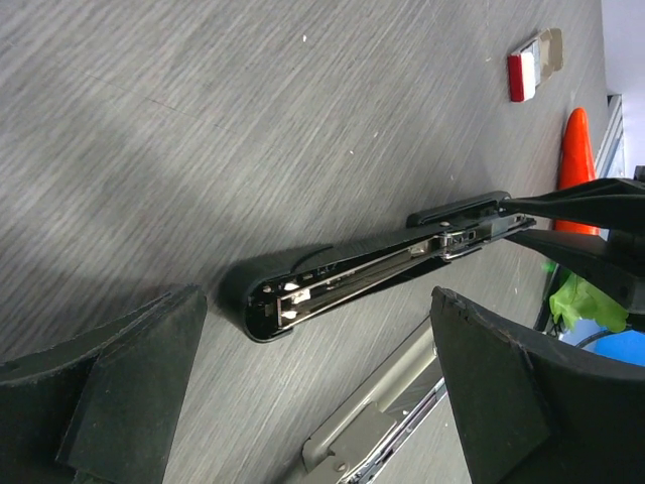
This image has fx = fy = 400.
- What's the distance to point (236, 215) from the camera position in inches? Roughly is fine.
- ~6 inches
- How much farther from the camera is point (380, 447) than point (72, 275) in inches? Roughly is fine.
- ~3 inches
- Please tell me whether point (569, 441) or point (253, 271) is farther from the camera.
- Point (253, 271)
